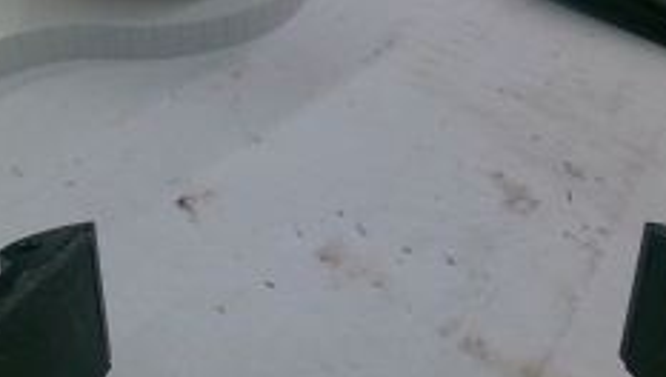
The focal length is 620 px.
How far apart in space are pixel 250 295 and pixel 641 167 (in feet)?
0.544

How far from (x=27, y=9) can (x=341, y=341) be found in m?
0.186

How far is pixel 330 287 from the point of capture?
186mm

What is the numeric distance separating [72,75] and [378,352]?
16.3 centimetres

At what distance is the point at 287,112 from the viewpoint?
0.244 meters

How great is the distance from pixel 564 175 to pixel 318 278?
0.359 feet

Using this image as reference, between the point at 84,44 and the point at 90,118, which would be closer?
the point at 90,118

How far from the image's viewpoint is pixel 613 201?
232 millimetres

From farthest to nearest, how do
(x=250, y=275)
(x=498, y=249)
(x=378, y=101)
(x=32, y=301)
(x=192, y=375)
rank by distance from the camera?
(x=378, y=101) → (x=498, y=249) → (x=250, y=275) → (x=192, y=375) → (x=32, y=301)

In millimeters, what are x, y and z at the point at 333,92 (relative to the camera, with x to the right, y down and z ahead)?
(0, -38, 257)

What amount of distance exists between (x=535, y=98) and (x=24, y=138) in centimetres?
20.4

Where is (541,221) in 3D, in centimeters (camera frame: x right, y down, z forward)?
(7.3, 1.2, 21.9)

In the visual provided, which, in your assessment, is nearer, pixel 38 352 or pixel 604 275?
pixel 38 352

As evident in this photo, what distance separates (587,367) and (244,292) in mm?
102

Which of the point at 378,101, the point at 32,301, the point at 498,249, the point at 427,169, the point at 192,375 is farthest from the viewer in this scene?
the point at 378,101

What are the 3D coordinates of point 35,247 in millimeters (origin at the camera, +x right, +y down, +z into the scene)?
(-45, 9, 92)

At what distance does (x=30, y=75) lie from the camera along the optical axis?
0.240 metres

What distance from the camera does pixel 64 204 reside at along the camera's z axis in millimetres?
196

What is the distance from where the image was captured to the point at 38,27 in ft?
0.793

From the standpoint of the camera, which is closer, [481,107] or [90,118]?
[90,118]

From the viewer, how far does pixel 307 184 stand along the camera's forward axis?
217mm

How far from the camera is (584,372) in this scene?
0.176 m

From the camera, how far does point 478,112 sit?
261 mm
